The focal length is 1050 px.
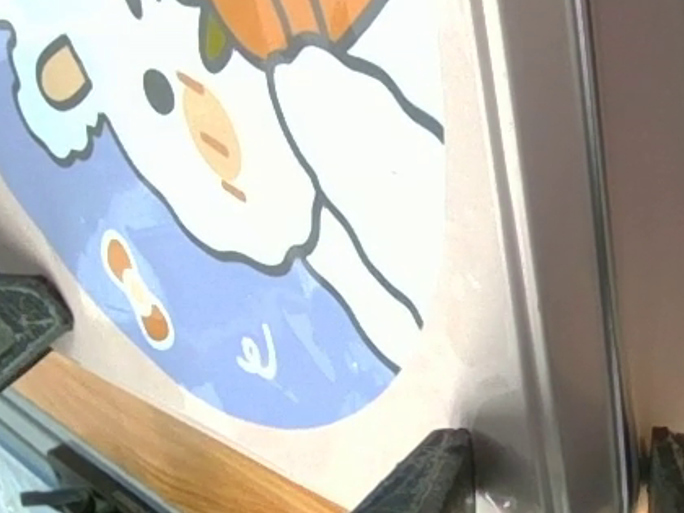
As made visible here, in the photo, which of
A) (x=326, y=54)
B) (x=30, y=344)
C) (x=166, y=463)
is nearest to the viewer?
(x=326, y=54)

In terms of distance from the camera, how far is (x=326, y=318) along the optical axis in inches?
6.40

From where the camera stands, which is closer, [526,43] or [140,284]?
[526,43]

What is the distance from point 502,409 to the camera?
0.439 feet

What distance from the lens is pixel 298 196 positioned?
0.16m

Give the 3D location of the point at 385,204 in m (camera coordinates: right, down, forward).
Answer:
(0.006, -0.007, 0.140)

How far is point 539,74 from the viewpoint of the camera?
0.12 meters

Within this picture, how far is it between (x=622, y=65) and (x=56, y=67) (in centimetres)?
11.8

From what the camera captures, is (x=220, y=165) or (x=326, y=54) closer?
(x=326, y=54)

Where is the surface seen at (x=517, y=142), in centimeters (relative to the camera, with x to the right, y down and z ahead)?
(2.0, -1.3, 11.7)

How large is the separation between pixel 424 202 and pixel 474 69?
0.02 m

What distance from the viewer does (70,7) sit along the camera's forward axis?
0.627 feet

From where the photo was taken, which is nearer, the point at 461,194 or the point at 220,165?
the point at 461,194

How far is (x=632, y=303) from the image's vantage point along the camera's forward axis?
0.430ft

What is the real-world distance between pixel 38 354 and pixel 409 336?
13.2 cm

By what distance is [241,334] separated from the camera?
0.19 meters

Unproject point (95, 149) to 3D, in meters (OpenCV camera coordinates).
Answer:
(-0.043, -0.019, 0.206)

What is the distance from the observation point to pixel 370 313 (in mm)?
152

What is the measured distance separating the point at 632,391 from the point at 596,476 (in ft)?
0.04

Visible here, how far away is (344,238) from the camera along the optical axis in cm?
15.1

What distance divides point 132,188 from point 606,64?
4.11 inches

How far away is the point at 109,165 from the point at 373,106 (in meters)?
0.08

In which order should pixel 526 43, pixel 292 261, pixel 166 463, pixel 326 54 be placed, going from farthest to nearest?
pixel 166 463 > pixel 292 261 > pixel 326 54 > pixel 526 43
